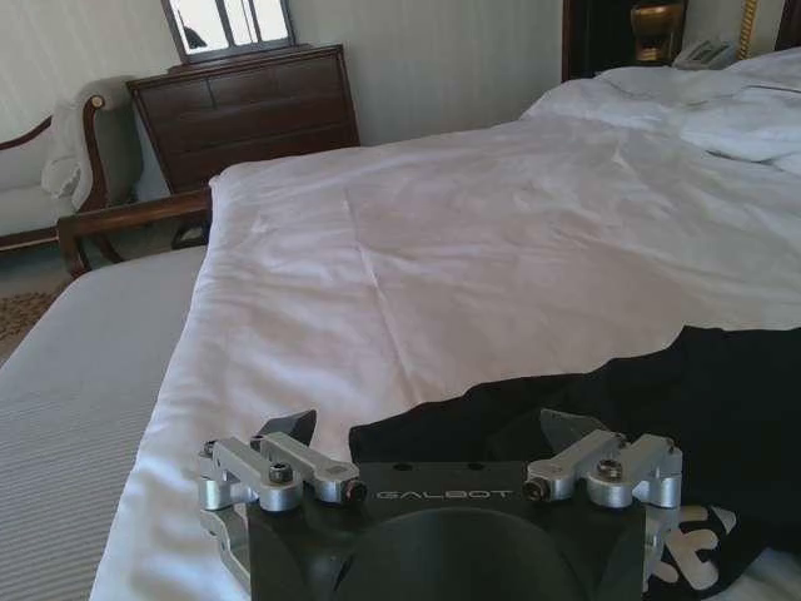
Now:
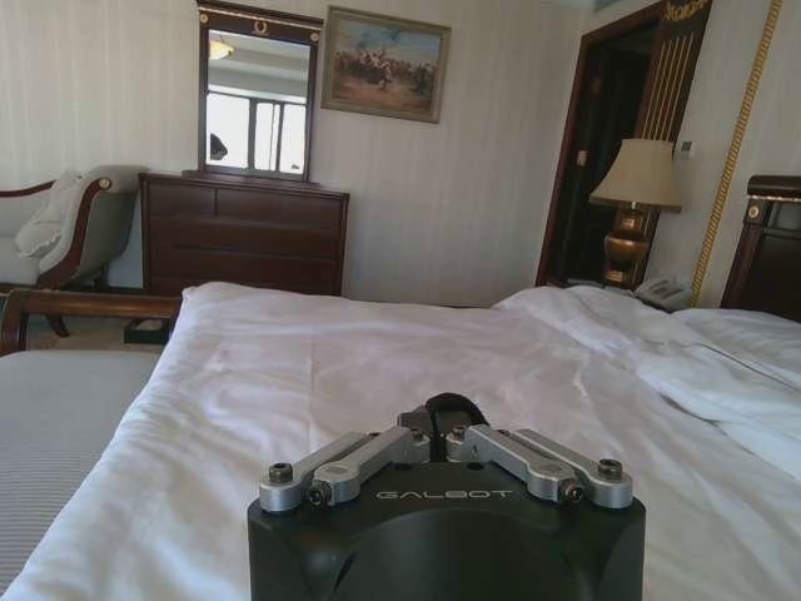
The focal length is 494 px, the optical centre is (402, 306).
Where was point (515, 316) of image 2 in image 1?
[542, 121]
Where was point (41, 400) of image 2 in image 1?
[122, 303]
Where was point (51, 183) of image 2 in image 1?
[49, 119]
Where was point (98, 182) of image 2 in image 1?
[90, 102]
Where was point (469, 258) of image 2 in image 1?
[485, 84]
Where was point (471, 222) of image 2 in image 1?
[478, 42]
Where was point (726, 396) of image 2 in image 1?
[781, 128]
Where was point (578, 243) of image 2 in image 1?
[602, 33]
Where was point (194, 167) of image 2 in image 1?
[177, 62]
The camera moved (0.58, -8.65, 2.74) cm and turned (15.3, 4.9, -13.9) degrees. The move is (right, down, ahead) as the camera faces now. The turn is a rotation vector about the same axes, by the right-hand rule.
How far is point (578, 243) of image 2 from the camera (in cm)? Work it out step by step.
Same point in image 1: (602, 33)
Lens distortion: small
With the camera's turn undone = (602, 33) rotated by (-15.3, -4.9, 13.9) degrees = (577, 234)
Shift in y = 234 - 243 = -9 px, too small to triangulate
Estimated depth ≈ 359.0 cm
